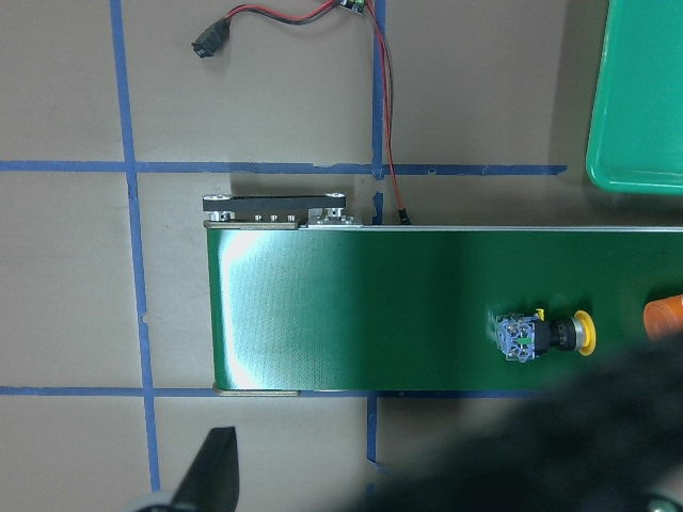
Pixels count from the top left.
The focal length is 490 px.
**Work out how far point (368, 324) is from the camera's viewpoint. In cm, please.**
Depth: 44.1 cm.

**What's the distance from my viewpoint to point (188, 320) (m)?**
Roughly 0.515 m from the viewpoint.

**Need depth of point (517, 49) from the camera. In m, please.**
0.460 m.

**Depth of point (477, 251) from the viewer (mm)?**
The depth is 427 mm.

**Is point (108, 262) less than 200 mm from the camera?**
No

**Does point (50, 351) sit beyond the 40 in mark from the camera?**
No

